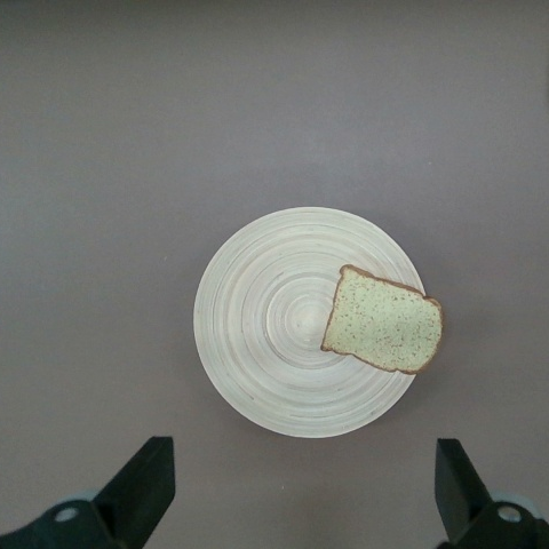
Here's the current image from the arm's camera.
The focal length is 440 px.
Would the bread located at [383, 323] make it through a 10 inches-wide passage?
yes
